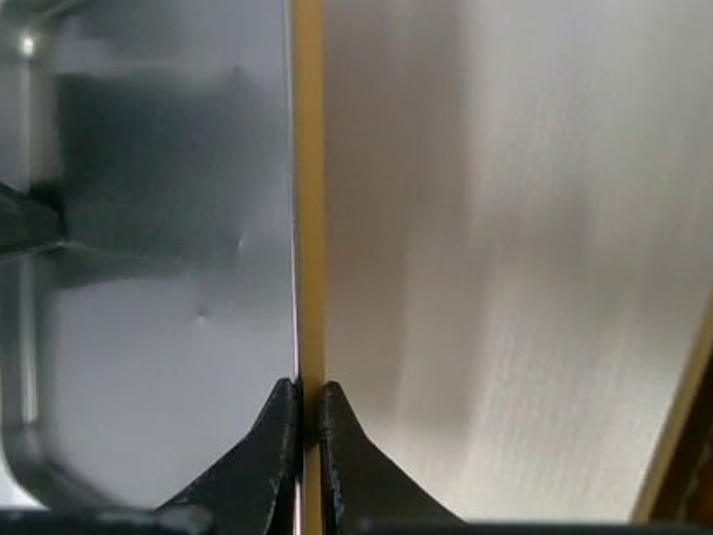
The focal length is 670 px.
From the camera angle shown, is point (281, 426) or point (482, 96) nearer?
point (281, 426)

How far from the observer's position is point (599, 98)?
156mm

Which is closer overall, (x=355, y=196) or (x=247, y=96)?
(x=247, y=96)

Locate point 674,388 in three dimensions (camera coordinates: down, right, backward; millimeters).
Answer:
(28, 74, -159)

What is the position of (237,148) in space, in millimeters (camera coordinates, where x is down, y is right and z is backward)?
(-32, -32, -183)

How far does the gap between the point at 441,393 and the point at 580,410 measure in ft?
0.135

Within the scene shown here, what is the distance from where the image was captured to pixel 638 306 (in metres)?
0.160

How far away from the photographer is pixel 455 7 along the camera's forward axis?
172mm

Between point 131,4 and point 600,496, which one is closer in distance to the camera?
point 600,496

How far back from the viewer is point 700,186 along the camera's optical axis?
0.483ft

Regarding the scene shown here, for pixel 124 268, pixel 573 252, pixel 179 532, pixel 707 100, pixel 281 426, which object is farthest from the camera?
pixel 124 268

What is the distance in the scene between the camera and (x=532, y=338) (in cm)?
17.8

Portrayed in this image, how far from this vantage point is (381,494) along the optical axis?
0.271ft

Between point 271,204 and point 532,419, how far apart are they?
0.091 m

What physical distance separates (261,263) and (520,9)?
0.088 m

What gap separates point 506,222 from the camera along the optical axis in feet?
0.575

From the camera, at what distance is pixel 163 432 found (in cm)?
21.6

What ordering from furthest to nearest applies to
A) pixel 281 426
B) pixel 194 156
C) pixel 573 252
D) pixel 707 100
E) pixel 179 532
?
pixel 194 156, pixel 573 252, pixel 707 100, pixel 281 426, pixel 179 532

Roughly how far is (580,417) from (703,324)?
0.127ft

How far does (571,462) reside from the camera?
0.178 meters

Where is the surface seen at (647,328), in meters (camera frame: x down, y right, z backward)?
(0.014, 0.068, -0.160)

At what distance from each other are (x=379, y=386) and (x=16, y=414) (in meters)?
0.172

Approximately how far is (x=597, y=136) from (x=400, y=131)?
0.053 m
